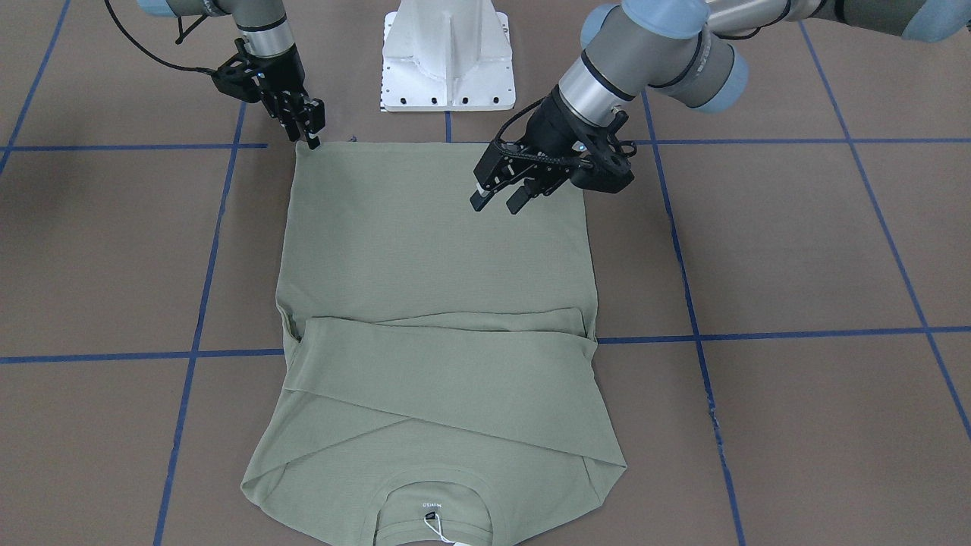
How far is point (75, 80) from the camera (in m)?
1.02
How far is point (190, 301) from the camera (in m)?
0.84
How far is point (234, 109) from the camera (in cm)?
101.2
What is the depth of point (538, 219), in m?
0.93
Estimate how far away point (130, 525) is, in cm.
70.7
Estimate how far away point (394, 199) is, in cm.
93.9
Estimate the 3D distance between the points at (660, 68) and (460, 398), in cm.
51.9
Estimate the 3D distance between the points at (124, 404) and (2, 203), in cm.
44.4
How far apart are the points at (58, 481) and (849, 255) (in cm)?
129.8
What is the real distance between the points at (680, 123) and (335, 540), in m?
0.95
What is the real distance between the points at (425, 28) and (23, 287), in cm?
79.7
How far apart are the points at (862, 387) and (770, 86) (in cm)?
63.0
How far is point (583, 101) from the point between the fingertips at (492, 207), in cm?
19.9
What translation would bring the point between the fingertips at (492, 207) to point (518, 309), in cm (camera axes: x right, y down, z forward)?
4.4, 14.7, 15.0
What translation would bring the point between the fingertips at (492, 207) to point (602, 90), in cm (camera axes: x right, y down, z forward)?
11.3, -10.0, -16.1
